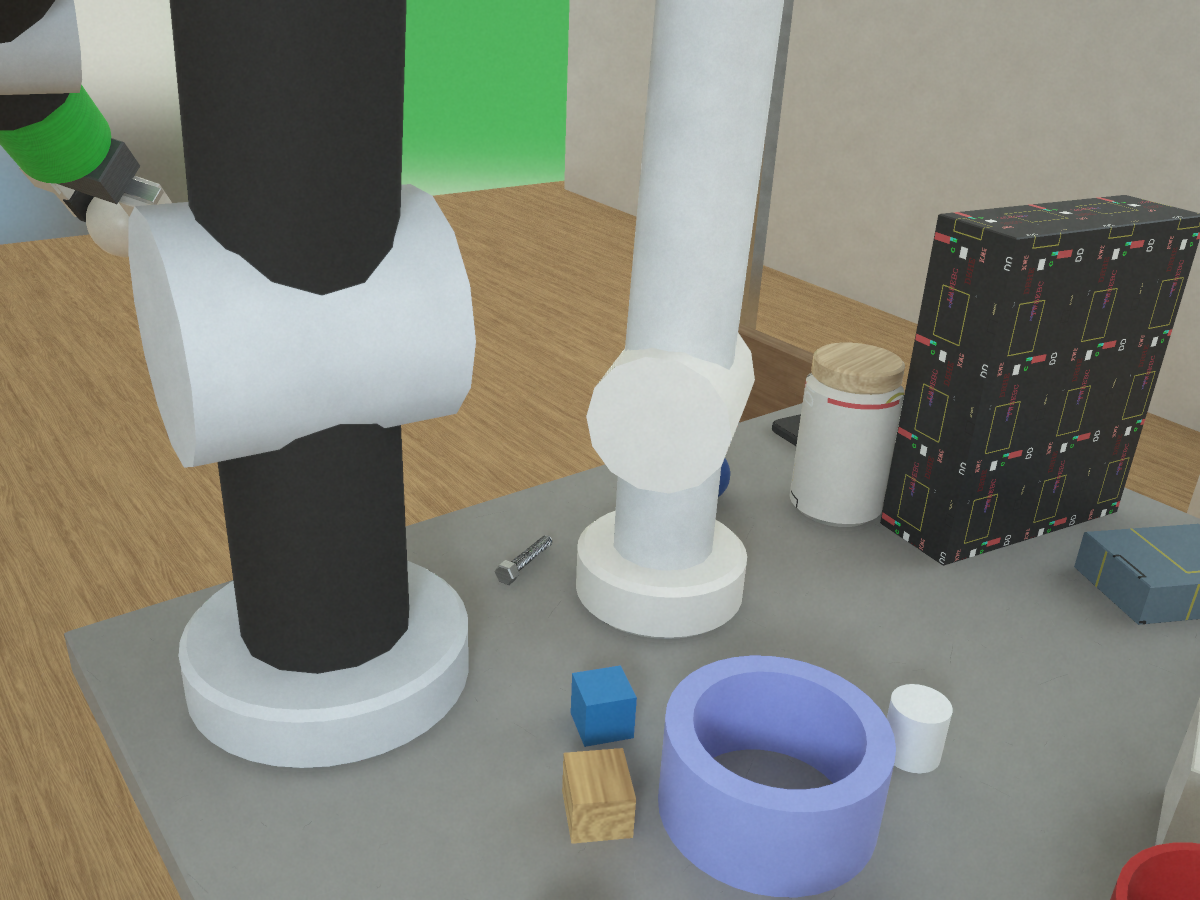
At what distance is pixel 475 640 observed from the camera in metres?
0.58

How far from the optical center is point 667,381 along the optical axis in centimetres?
52.7

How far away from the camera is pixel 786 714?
19.69 inches

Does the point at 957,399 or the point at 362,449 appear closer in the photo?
the point at 362,449

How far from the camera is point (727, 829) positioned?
1.399 feet

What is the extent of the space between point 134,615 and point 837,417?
0.44m

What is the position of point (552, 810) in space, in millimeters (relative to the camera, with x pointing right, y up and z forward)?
(-22, -164, 471)

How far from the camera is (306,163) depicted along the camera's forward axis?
38.1cm

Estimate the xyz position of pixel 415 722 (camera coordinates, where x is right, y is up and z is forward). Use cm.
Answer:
(-8.9, -13.1, 50.0)

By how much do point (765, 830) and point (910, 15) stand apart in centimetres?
378.6

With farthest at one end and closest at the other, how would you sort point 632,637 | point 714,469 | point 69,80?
point 69,80, point 632,637, point 714,469

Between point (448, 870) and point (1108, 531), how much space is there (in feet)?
1.55

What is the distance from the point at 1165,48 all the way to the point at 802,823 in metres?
3.25

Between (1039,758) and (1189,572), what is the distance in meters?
0.19

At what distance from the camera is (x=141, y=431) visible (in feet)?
9.23

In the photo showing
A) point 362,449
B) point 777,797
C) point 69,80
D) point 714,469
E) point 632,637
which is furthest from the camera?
point 69,80

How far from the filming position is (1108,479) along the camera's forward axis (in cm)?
72.6

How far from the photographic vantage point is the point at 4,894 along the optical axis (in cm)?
147.2

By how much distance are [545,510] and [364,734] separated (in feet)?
0.86

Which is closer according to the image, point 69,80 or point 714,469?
point 714,469

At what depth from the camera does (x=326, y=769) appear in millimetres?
488

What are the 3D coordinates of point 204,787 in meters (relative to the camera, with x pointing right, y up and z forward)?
(-0.181, -0.154, 0.474)

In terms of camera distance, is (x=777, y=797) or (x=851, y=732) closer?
(x=777, y=797)
